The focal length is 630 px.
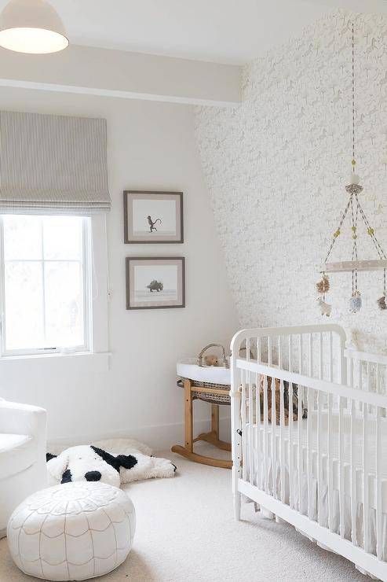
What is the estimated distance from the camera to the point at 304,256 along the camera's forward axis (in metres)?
3.38

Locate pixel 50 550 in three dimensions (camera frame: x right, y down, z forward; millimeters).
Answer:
(-533, 968, 2357)

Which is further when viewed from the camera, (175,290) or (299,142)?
(175,290)

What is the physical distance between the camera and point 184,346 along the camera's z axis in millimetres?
4242

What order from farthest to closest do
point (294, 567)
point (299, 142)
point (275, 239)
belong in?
point (275, 239), point (299, 142), point (294, 567)

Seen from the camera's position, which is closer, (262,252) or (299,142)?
(299,142)

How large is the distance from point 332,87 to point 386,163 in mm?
425

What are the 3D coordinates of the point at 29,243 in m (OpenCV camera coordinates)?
(-0.99, -0.29, 3.83)

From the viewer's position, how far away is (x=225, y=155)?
3791mm

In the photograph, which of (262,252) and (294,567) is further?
(262,252)

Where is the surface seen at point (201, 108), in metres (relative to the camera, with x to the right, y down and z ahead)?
(0.05, -1.14, 3.96)

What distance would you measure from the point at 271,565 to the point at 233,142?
2.23 meters

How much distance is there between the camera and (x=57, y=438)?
3.89 meters

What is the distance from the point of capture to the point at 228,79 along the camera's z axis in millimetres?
3424

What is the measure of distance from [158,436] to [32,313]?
1161 mm

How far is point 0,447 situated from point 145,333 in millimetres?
1445

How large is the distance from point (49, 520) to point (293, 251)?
1874 millimetres

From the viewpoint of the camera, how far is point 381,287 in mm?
2854

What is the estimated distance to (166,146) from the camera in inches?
161

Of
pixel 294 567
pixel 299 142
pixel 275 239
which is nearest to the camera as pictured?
pixel 294 567

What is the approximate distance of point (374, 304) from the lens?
2.94 m

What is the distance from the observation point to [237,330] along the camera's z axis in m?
4.40

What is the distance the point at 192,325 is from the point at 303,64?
76.6 inches
